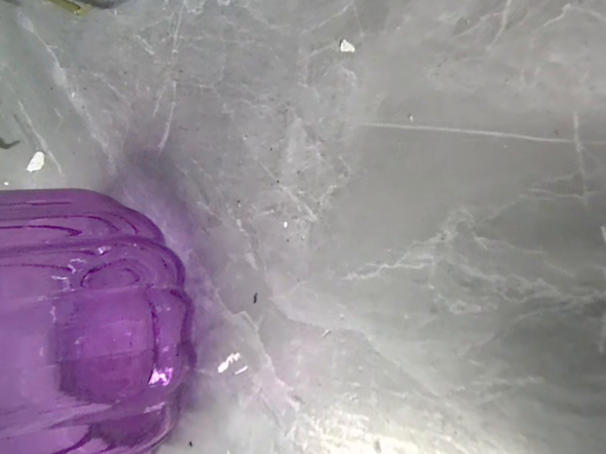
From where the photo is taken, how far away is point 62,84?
27.7cm

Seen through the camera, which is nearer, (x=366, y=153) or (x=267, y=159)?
(x=366, y=153)

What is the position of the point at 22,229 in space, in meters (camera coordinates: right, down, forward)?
(-0.086, 0.000, 0.185)

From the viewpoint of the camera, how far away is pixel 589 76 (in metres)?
0.142

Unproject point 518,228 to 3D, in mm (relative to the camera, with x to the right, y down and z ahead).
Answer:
(61, 0, 151)

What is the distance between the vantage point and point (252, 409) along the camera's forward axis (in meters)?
0.202

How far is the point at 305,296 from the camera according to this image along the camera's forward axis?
191 mm

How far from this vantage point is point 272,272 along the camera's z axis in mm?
200

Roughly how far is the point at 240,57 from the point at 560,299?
0.456 ft

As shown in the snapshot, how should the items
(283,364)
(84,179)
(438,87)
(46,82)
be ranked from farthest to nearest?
(46,82)
(84,179)
(283,364)
(438,87)

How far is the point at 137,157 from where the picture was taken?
0.799 feet

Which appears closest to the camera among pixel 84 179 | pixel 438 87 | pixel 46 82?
pixel 438 87

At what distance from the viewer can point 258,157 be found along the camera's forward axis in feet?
0.676

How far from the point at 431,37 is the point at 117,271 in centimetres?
12.5

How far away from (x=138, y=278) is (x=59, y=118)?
115 mm

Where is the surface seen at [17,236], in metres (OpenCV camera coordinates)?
(-0.086, 0.002, 0.184)

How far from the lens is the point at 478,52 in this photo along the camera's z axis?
0.160m

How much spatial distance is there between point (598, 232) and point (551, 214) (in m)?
0.013

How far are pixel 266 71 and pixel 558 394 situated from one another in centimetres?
13.9

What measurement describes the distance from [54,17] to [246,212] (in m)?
0.154

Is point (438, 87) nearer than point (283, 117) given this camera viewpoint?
Yes

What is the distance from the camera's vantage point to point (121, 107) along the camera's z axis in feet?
0.825

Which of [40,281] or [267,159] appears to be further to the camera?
[267,159]
